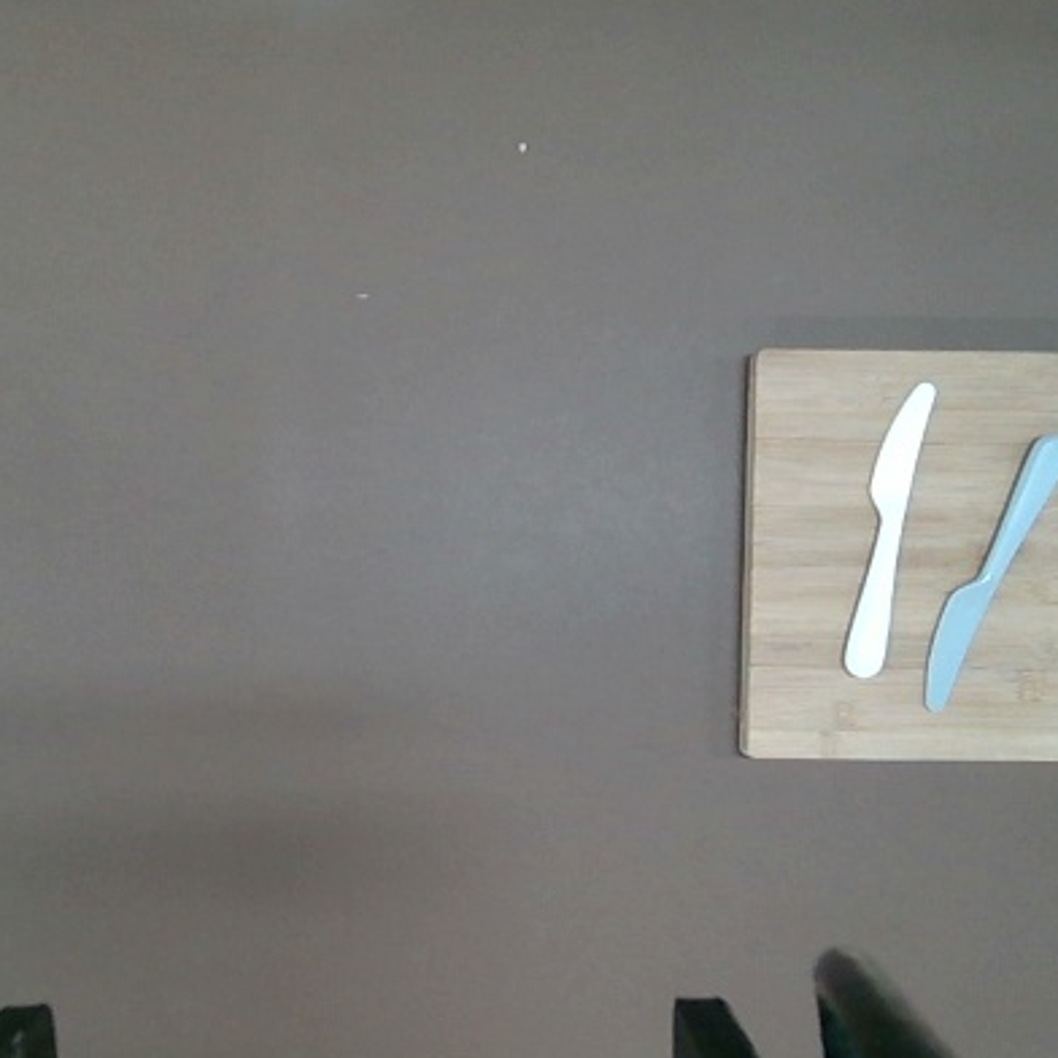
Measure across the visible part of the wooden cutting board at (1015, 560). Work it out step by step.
Real span ≈ 23.7 cm
Opposite edges: (1014, 757), (1018, 354)
Apparent span = √((1018 − 1014)² + (757 − 354)²) = 403 px
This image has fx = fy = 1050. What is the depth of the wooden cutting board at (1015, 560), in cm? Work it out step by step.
Distance from the camera = focal length × real span / apparent span = 1050 × 23.7 / 403 = 61.7 cm
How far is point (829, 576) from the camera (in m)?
0.61
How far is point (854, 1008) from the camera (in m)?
0.12
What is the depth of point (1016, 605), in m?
0.61
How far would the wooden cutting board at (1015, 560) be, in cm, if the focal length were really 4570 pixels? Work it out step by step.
Distance from the camera = focal length × real span / apparent span = 4570 × 23.7 / 403 = 268.8 cm
